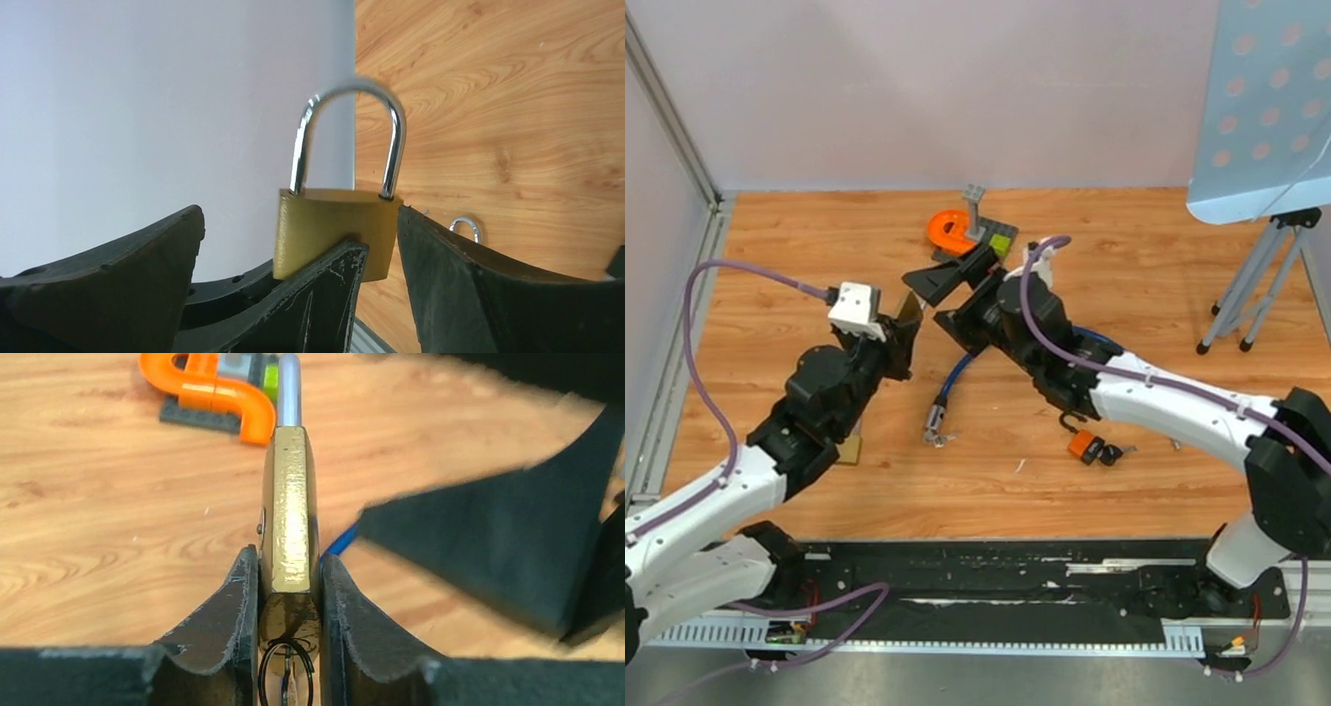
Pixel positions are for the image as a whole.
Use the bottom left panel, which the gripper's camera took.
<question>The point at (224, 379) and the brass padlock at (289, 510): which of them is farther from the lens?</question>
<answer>point at (224, 379)</answer>
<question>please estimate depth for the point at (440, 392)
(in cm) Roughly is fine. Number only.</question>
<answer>57</answer>
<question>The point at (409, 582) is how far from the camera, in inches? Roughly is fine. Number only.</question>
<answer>16</answer>
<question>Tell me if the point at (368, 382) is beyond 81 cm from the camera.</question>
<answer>No</answer>
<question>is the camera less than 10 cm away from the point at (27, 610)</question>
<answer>No</answer>
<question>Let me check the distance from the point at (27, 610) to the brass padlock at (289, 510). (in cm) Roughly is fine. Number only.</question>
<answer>30</answer>
